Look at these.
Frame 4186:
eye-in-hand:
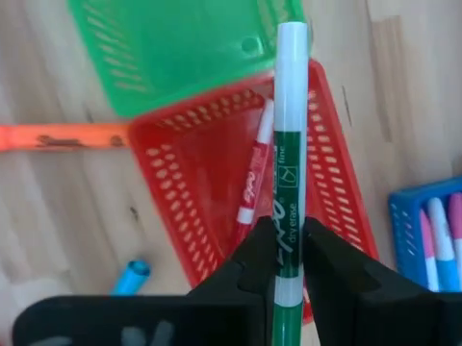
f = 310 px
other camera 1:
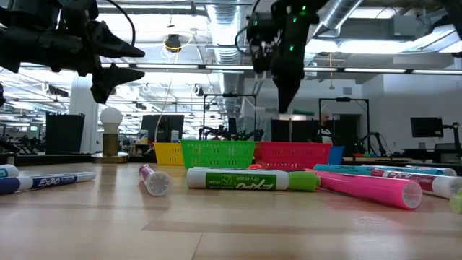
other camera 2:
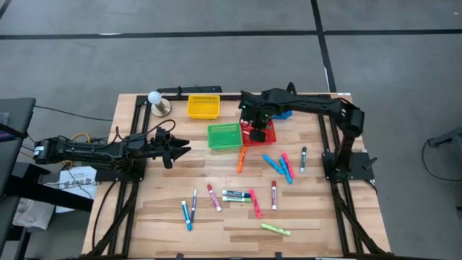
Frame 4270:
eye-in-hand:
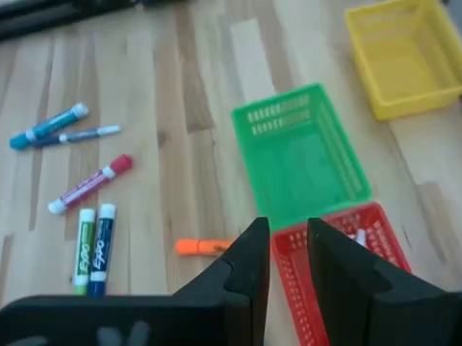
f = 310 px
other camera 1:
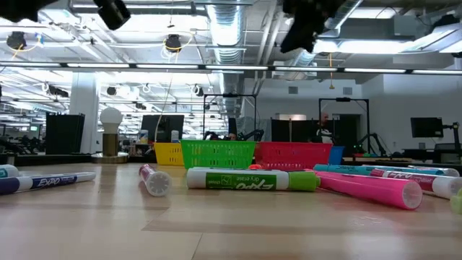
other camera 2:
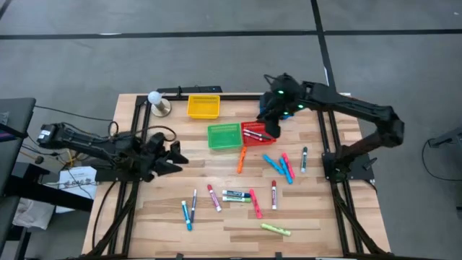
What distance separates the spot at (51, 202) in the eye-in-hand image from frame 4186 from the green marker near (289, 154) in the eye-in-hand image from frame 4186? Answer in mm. 204
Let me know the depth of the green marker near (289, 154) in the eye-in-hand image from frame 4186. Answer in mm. 90
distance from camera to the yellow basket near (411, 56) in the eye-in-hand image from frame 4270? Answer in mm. 406
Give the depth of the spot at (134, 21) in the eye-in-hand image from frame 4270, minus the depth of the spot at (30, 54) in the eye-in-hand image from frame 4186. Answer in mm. 335
